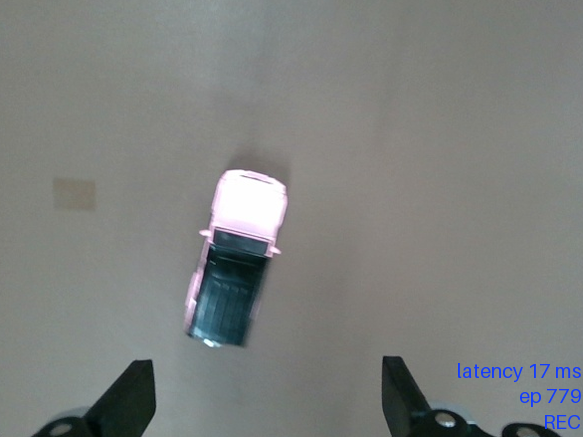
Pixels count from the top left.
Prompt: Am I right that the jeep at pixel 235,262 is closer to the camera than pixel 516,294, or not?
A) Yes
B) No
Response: A

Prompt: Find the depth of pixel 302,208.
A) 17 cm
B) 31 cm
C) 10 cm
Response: B

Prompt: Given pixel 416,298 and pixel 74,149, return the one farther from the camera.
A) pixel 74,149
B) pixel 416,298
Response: B

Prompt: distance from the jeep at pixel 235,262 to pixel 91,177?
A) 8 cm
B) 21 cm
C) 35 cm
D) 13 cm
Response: D

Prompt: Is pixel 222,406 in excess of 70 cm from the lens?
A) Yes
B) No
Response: B

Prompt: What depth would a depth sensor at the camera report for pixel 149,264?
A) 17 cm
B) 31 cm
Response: B

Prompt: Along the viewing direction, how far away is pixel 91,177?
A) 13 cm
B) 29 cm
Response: B

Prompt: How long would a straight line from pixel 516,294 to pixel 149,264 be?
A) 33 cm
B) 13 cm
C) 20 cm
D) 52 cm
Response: A

